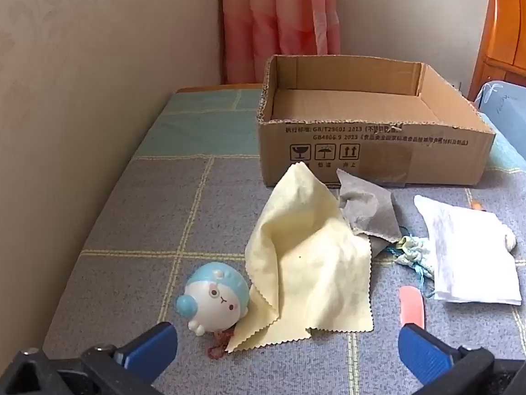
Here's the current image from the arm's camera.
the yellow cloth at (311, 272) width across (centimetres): 10.1
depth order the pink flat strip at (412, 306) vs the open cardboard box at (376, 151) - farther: open cardboard box
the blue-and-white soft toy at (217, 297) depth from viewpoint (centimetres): 21.9
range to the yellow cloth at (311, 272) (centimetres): 26.4
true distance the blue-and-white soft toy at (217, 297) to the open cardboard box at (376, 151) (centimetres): 21.2
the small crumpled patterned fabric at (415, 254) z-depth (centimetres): 26.9
